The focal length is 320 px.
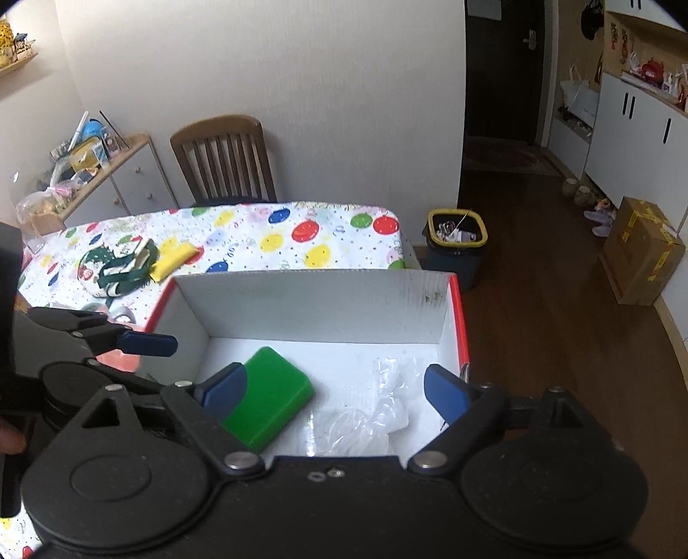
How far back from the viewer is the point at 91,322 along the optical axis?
18.4cm

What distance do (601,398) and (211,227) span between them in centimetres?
141.5

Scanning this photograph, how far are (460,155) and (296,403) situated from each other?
1160mm

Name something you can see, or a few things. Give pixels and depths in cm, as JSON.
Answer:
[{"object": "bin", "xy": [455, 240], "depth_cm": 121.6}, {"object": "wooden chair", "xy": [224, 158], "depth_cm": 118.2}]

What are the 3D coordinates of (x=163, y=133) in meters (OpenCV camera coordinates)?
(-0.751, -0.696, 1.107)

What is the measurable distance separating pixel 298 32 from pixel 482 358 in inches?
53.23

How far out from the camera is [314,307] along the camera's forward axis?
0.31 m

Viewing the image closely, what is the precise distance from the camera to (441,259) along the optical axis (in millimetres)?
1203

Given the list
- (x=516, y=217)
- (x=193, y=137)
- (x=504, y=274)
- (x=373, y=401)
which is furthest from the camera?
(x=516, y=217)

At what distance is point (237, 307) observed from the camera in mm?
329

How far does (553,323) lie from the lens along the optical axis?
3.786ft

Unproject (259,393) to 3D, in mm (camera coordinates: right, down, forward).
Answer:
(-75, 94, 289)

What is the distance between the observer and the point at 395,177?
1218mm

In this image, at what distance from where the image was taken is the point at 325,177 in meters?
1.25

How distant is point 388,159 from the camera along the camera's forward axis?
1160 millimetres

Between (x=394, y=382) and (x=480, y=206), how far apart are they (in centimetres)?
176.4

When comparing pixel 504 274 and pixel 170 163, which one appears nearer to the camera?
pixel 170 163

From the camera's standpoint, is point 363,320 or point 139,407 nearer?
point 139,407
